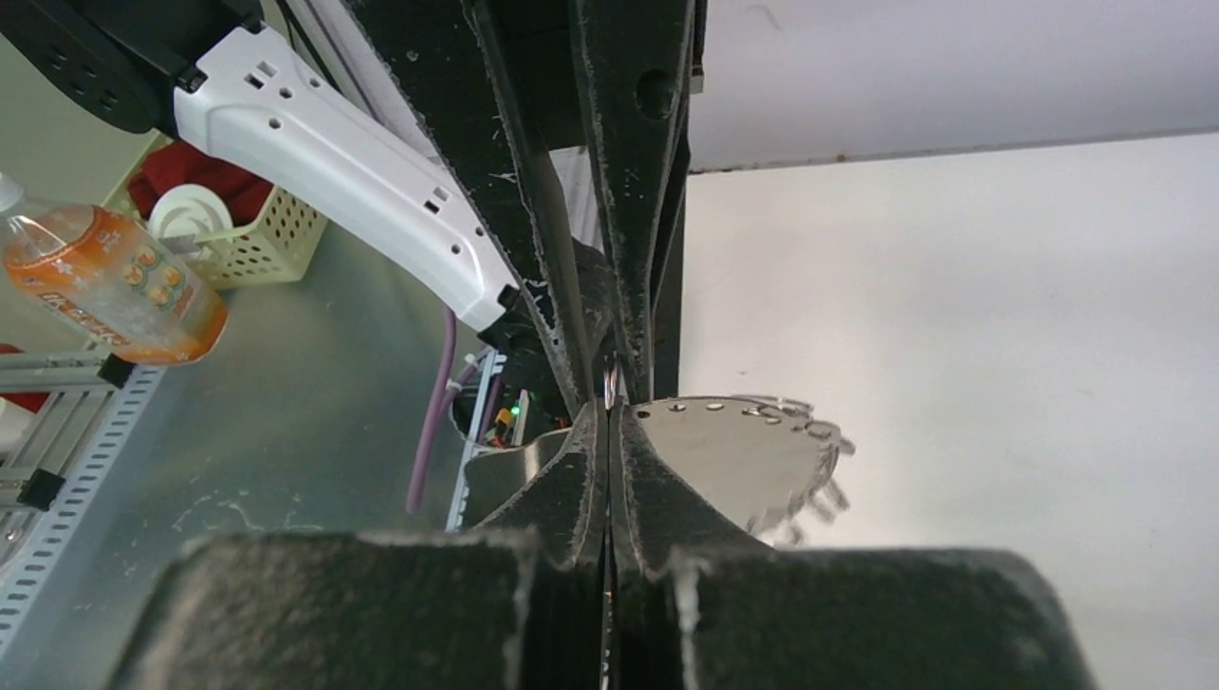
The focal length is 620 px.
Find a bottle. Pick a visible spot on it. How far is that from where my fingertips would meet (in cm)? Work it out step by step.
Where the fingertips would meet: at (608, 415), depth ≈ 14.9 cm
Bottle: at (86, 262), depth ≈ 48.6 cm
Ahead = object depth − fingertip depth = 48.6 − 14.9 = 33.7 cm
Right of the fingertips ≈ -41.7 cm
Down from the fingertips ≈ -8.3 cm
Distance = √(ahead² + right² + down²) = √(33.7² + (-41.7)² + (-8.3)²) = 54.3 cm
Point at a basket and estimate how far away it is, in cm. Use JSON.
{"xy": [260, 255], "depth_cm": 59.6}
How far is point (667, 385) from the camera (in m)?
0.490
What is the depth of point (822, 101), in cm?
60.5
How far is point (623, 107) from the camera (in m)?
0.115
